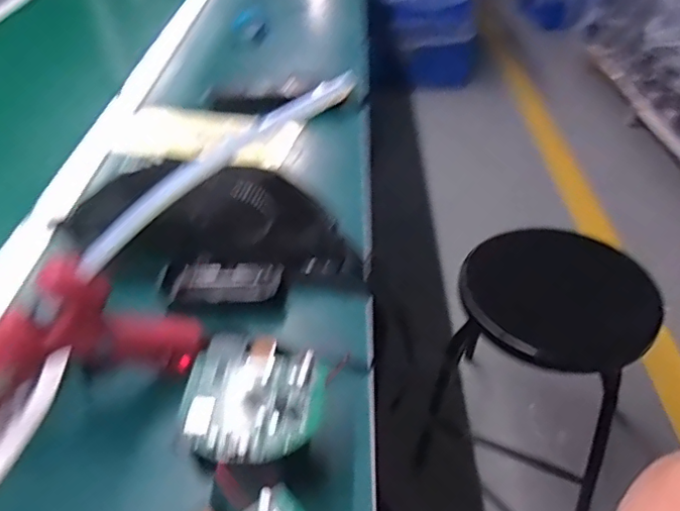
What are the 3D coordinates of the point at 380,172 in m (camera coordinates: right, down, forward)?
(0.148, -0.302, 2.048)

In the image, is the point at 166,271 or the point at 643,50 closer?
the point at 166,271

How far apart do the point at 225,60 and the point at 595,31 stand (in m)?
2.05

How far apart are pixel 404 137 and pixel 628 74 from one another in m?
0.91

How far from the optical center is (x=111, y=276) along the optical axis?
1.598 ft

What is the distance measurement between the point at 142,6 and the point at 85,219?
200.1 centimetres

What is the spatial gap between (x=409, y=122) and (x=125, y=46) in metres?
1.12

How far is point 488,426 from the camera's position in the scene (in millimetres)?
1256

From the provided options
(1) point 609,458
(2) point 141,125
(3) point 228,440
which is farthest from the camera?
(1) point 609,458

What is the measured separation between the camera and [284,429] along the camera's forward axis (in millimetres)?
355

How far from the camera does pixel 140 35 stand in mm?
2181

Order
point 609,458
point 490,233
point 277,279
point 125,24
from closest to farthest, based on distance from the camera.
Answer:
point 277,279 < point 609,458 < point 490,233 < point 125,24

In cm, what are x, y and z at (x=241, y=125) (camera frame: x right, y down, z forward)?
(-13.5, -17.8, 77.7)

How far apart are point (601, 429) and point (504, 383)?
1.140ft

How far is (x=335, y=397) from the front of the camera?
0.45 m

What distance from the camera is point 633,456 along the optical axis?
47.66 inches

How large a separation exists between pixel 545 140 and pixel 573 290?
140.7 centimetres

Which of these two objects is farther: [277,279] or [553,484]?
[553,484]

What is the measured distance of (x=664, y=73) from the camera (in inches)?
76.33

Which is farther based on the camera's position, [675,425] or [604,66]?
[604,66]

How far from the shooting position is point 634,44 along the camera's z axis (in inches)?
84.22

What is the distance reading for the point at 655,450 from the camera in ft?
3.99

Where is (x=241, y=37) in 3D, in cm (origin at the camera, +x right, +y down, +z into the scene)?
(-18.9, -41.8, 108.4)
